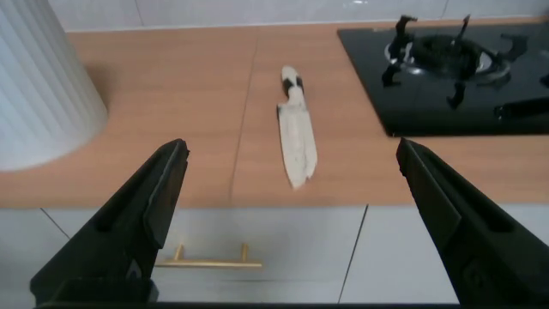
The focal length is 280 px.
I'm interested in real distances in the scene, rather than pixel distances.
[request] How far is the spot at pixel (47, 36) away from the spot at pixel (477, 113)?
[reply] 21.4 inches
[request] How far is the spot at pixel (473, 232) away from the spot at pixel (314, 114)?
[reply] 12.3 inches
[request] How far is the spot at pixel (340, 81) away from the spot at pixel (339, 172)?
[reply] 7.9 inches
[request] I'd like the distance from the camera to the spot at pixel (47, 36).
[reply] 12.4 inches
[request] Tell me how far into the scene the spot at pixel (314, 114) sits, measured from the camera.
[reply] 15.0 inches
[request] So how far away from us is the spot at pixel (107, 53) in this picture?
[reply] 21.6 inches
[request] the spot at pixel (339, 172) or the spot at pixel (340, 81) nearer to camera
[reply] The spot at pixel (339, 172)
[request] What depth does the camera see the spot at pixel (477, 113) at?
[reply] 15.0 inches
